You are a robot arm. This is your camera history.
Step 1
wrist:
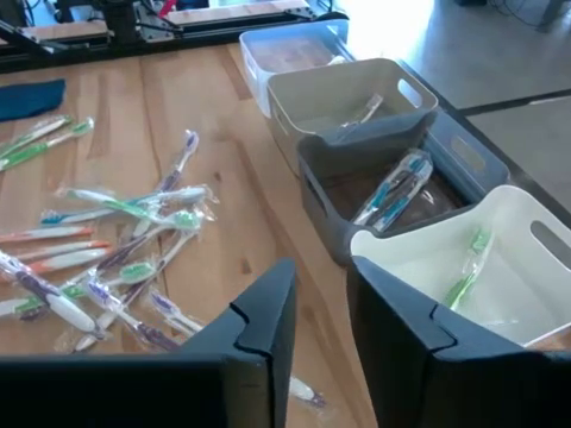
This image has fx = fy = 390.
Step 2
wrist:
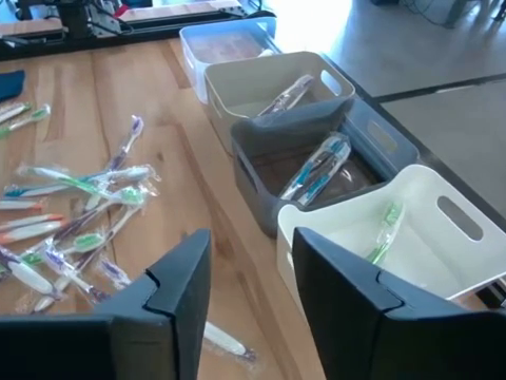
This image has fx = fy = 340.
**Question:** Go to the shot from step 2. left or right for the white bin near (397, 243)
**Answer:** Right

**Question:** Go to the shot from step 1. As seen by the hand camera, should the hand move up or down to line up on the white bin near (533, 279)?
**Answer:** Down

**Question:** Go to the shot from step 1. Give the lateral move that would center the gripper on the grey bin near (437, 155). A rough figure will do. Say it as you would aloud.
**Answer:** Seventeen centimetres to the right

